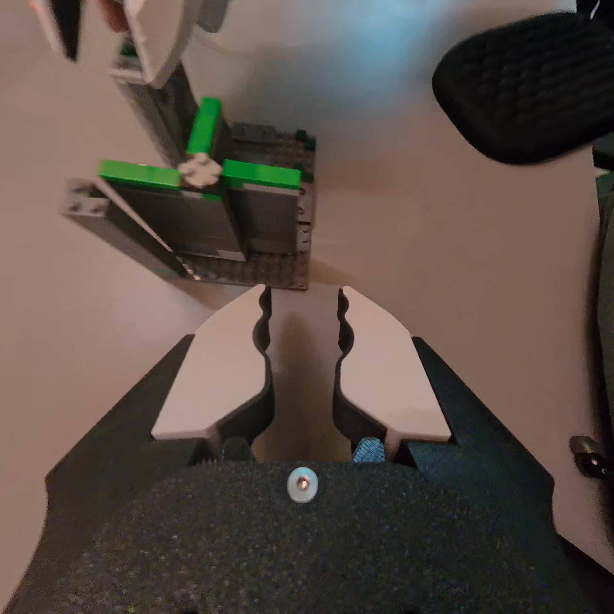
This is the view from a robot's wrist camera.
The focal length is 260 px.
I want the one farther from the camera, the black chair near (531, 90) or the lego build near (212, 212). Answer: In terms of distance to the camera, between the black chair near (531, 90) and the lego build near (212, 212) the larger belongs to the black chair.
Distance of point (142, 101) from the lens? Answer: The camera sees point (142, 101) at a depth of 5.0 inches.
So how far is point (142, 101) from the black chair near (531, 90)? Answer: Point (142, 101) and the black chair near (531, 90) sit about 11.2 inches from each other.
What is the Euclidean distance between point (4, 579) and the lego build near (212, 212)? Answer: Measured in 3D, the distance from point (4, 579) to the lego build near (212, 212) is 8.1 inches.
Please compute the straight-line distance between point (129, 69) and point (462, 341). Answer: The distance from point (129, 69) to point (462, 341) is 9.2 inches.
